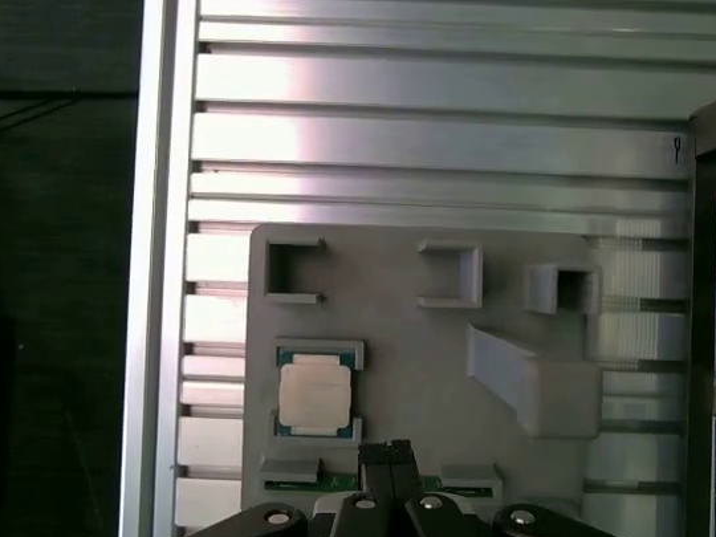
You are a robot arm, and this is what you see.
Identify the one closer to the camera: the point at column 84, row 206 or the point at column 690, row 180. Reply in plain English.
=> The point at column 690, row 180, it seems.
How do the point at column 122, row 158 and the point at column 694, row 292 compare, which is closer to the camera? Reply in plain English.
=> The closer one is the point at column 694, row 292.
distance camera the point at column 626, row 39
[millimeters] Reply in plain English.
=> It's 346 mm away.
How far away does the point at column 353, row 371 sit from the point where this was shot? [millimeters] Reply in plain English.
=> Approximately 337 mm.
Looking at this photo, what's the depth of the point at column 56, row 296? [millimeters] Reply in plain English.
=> I'd say 1201 mm.
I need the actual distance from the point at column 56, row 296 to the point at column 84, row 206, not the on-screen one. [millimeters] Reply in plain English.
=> Just about 217 mm.
